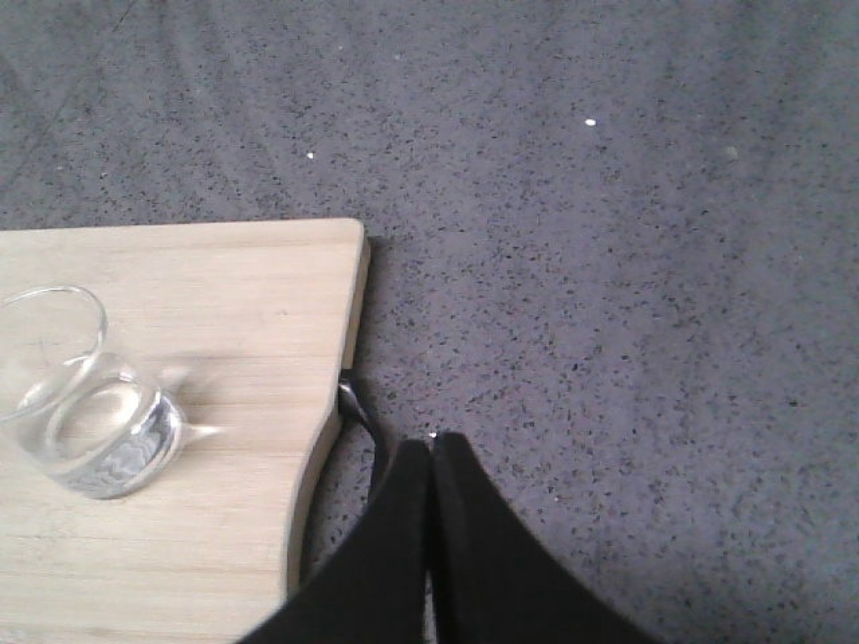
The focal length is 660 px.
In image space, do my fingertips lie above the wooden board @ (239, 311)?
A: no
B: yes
A: no
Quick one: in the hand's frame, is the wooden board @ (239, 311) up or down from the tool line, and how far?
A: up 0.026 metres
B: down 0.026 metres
B: down 0.026 metres
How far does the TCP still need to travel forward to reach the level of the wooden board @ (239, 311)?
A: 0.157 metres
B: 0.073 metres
A: 0.157 metres
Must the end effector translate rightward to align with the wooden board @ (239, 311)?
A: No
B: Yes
A: No
